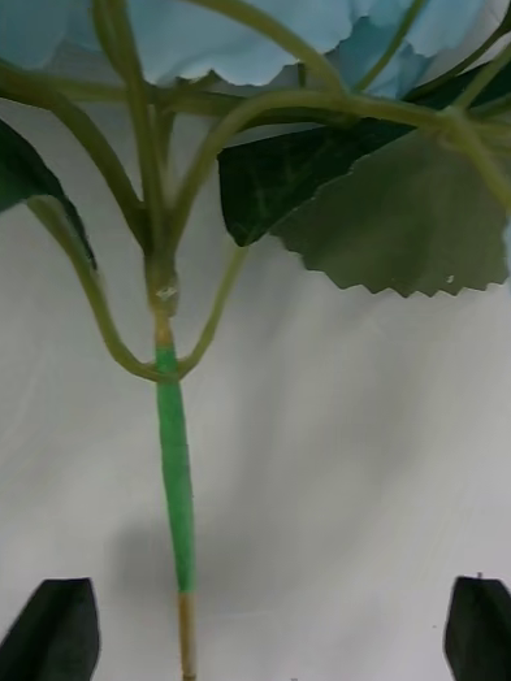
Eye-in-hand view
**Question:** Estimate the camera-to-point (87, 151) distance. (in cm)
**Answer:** around 10.0 cm

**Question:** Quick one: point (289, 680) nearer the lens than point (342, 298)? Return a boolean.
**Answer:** false

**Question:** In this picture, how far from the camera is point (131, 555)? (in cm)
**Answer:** around 12.3 cm

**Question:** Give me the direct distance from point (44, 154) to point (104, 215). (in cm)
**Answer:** around 1.6 cm

